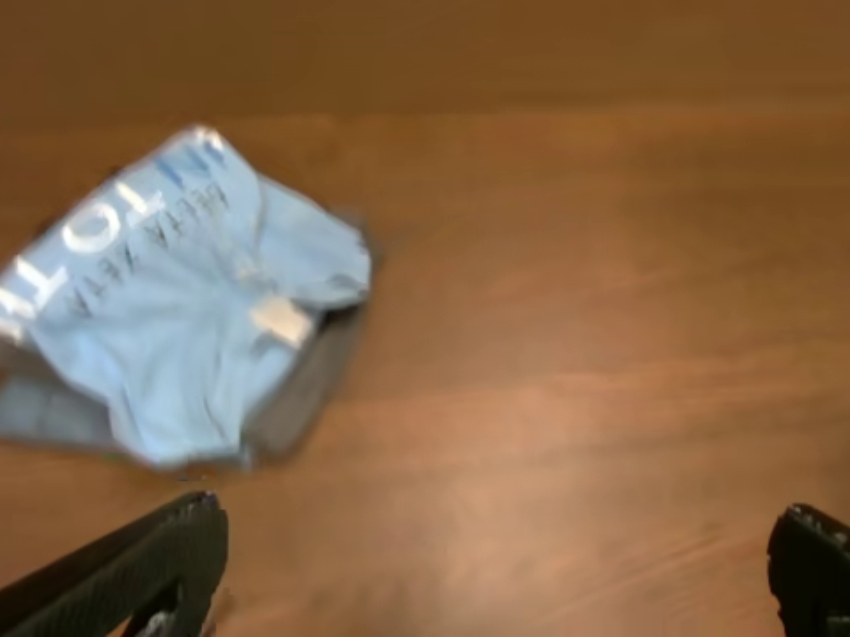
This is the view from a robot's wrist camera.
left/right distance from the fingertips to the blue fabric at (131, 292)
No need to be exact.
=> left 11 inches
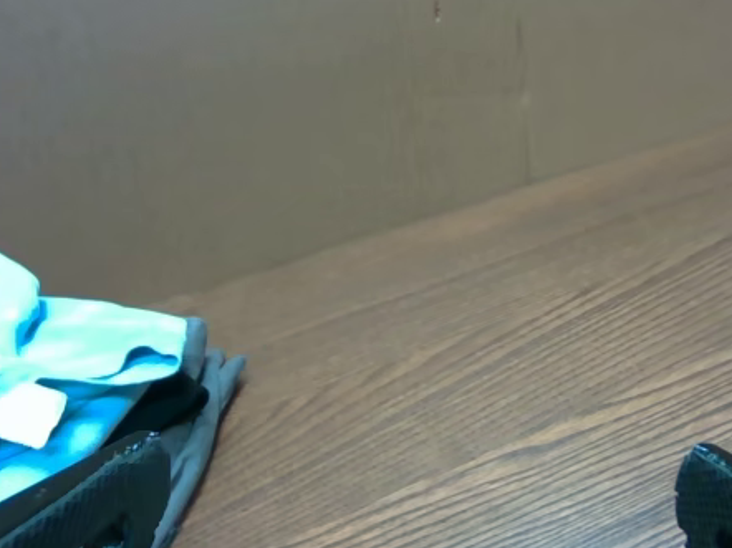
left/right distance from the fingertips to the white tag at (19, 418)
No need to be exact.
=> left 8 inches
